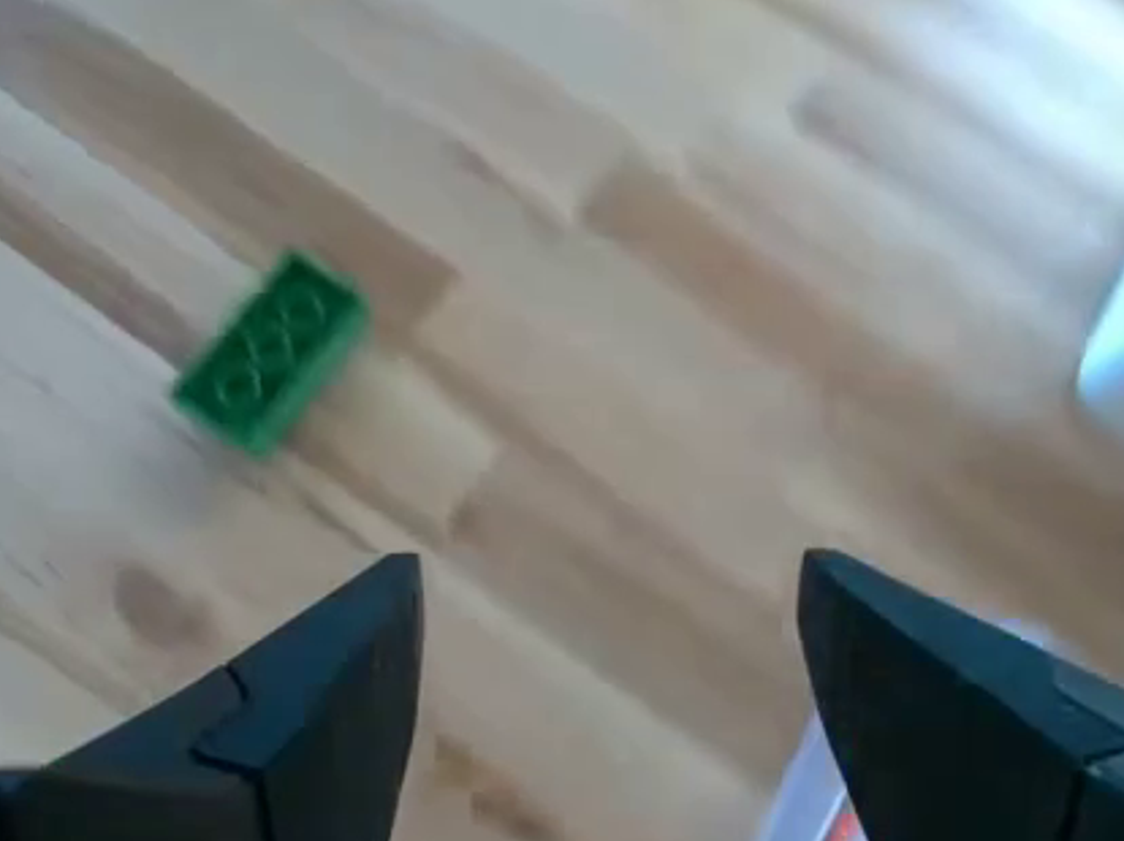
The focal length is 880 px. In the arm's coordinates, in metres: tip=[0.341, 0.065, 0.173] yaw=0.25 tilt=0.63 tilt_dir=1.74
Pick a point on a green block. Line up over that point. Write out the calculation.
Green block: pixel (253, 381)
Where the gripper would land: (536, 641)
Offset right in the picture ≈ -0.092 m
Offset up in the picture ≈ 0.078 m
Picture right, in the arm's axes = (cos(yaw), sin(yaw)) = (cos(0.25), sin(0.25)) = (0.969, 0.247)
Picture up, in the arm's axes = (-sin(yaw), cos(yaw)) = (-0.247, 0.969)
Move = offset right · picture right + offset up · picture up = -0.092 · (0.969, 0.247) + 0.078 · (-0.247, 0.969) = (-0.108, 0.053) m
Target = tip + move = (0.341, 0.065) + (-0.108, 0.053) = (0.233, 0.118) m
Length of the move = √((-0.108)² + 0.053²) = 0.120 m
Lined up before the move (within 0.02 m)? 0.120 ≥ 0.02, so no
